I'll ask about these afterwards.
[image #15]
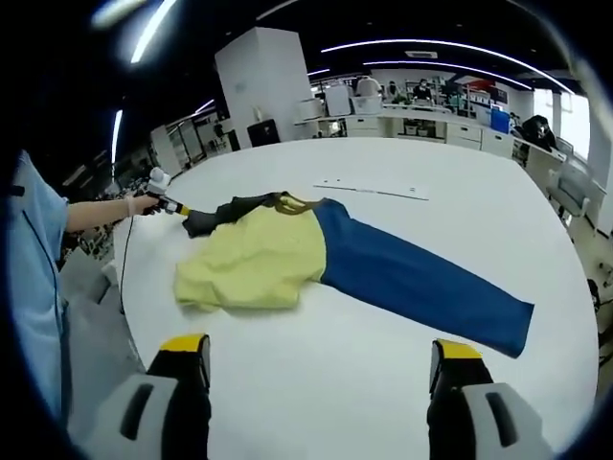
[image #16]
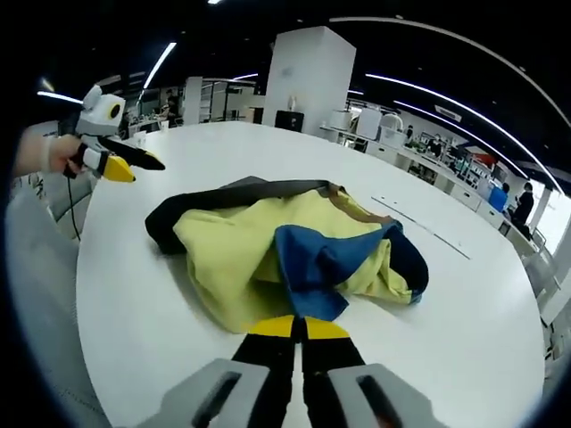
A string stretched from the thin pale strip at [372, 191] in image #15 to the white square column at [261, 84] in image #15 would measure 110.3 inches.
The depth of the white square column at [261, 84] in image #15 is 81.1 inches.
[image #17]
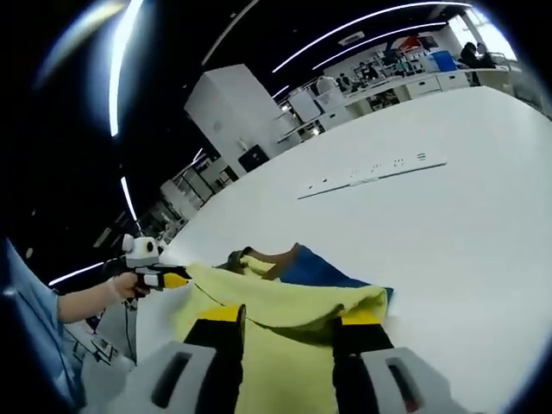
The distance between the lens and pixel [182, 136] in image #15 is 178.3 inches.
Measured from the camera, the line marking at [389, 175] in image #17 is 9.6 inches away.
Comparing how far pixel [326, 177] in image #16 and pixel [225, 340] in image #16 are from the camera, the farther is pixel [326, 177] in image #16.
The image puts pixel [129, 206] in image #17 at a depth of 165.4 inches.
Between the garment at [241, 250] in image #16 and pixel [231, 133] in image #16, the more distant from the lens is pixel [231, 133] in image #16.
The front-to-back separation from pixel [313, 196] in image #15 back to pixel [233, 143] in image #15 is 100.1 inches.
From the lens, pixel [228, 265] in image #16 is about 5.4 inches away.
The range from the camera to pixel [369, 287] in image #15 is 10.1 inches.
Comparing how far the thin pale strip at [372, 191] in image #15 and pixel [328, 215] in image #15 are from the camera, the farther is the thin pale strip at [372, 191] in image #15.
